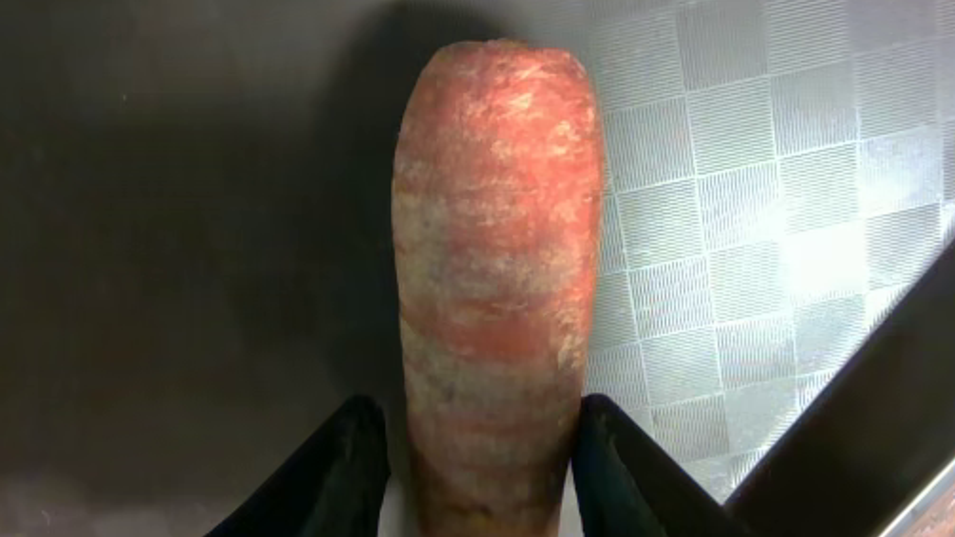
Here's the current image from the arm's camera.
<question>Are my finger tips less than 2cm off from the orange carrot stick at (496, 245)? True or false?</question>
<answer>false</answer>
